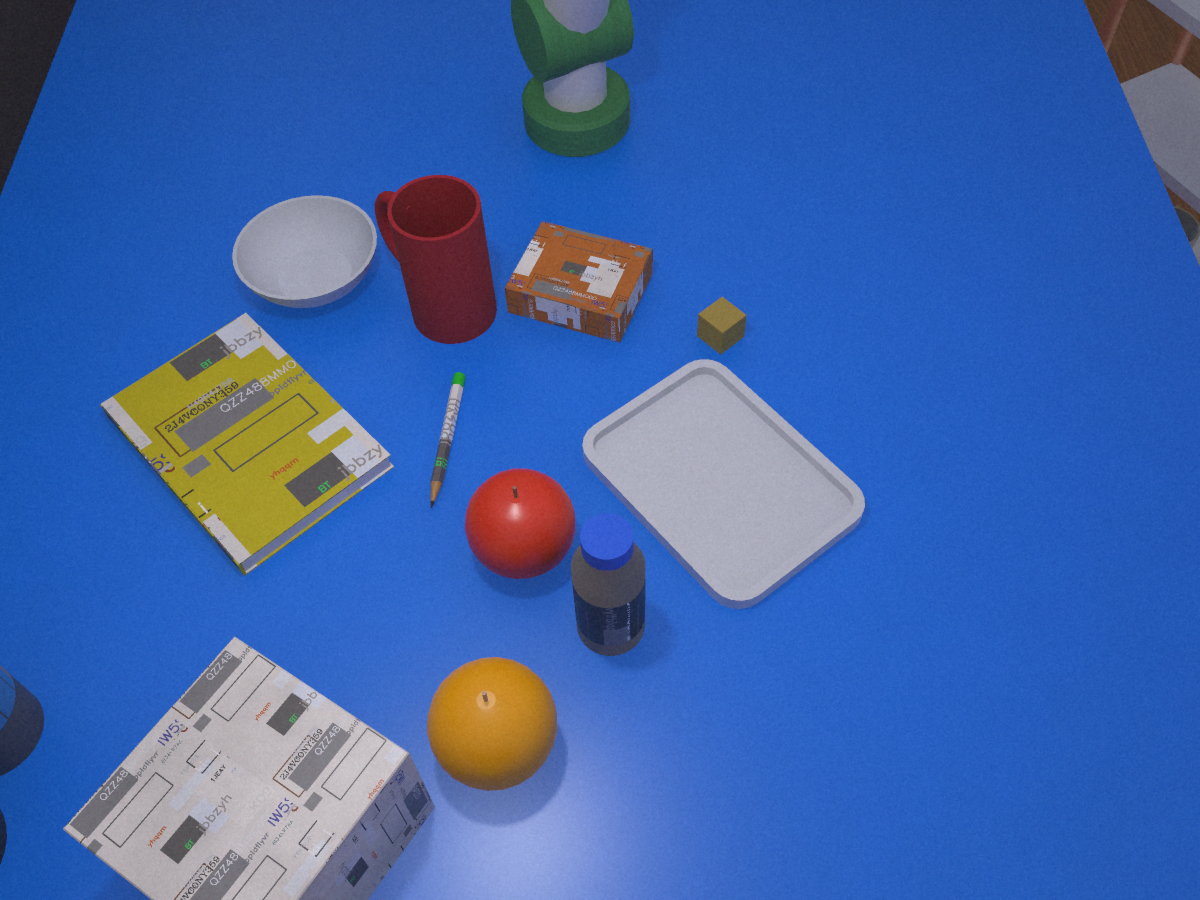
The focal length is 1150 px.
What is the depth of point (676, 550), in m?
0.75
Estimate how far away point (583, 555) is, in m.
0.65
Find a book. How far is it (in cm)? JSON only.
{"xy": [247, 441], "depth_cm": 80.7}
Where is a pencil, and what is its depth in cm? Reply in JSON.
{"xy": [446, 435], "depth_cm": 81.3}
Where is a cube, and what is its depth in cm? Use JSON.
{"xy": [721, 325], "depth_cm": 84.2}
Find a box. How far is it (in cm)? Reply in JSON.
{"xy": [579, 281], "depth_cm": 86.5}
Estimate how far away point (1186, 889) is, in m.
0.64
